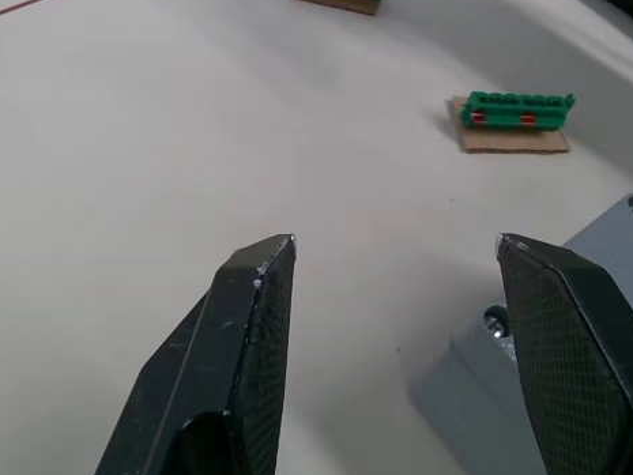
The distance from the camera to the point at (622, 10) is 30.7 centimeters.
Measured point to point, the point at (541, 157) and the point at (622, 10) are 15.6 centimeters apart.
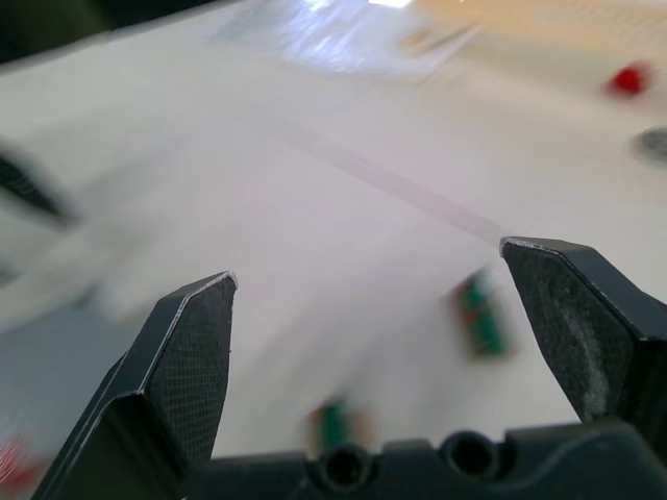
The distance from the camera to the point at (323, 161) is 33.9 centimeters.
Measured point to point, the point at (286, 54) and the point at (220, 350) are 48.5 centimeters apart.
